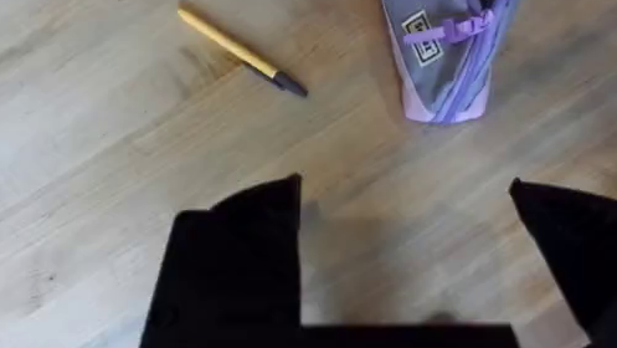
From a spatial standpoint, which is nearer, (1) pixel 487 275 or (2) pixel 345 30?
(1) pixel 487 275

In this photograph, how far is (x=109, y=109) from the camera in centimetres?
41.4

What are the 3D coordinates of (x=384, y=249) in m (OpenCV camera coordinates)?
(0.065, 0.064, 0.389)

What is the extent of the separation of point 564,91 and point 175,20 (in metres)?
0.362

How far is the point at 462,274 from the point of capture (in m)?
0.384

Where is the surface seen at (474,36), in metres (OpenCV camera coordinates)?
(0.119, -0.098, 0.325)

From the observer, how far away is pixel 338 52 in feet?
1.365

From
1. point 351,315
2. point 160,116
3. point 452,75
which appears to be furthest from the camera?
point 160,116

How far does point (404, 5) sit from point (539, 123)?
15.9cm

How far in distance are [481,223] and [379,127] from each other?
0.120m

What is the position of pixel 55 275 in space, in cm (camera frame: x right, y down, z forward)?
(-22.0, 8.8, 39.2)

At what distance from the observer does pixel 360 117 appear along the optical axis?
40.6cm

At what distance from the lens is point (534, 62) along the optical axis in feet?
1.345

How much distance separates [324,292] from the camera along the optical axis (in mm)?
384

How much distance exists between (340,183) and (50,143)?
0.267m

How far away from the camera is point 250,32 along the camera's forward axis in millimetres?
422

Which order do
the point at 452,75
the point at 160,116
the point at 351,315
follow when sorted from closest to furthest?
the point at 452,75 → the point at 351,315 → the point at 160,116

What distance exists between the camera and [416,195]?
39.5cm

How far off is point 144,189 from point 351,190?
184 mm

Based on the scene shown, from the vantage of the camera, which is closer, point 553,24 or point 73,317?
point 73,317

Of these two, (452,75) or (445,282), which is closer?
(452,75)

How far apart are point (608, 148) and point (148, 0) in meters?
0.441

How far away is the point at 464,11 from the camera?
0.338 m
